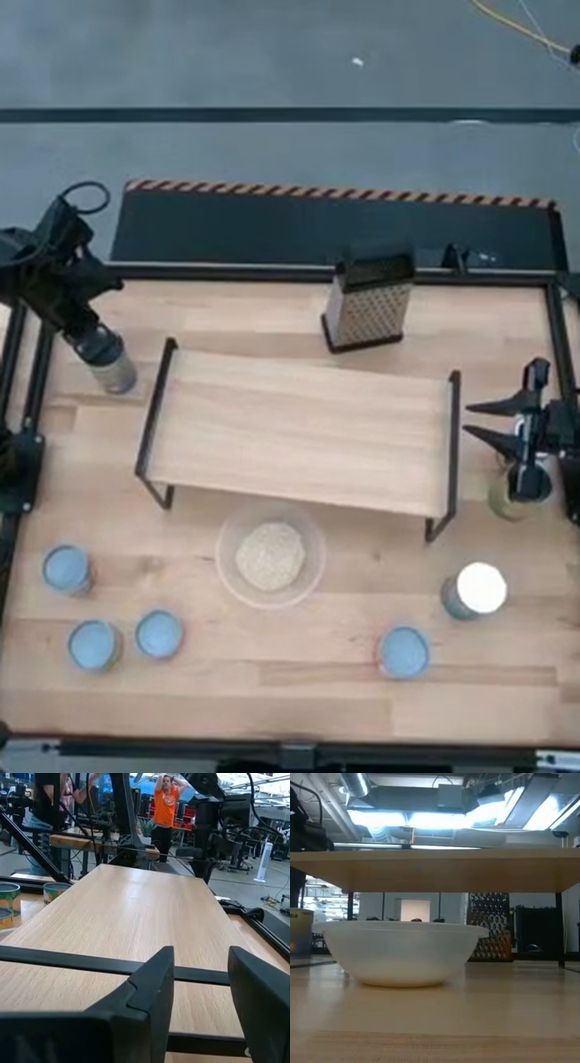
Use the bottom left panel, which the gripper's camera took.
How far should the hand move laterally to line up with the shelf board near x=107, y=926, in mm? left 76 mm
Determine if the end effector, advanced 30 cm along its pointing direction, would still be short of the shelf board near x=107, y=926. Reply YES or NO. NO
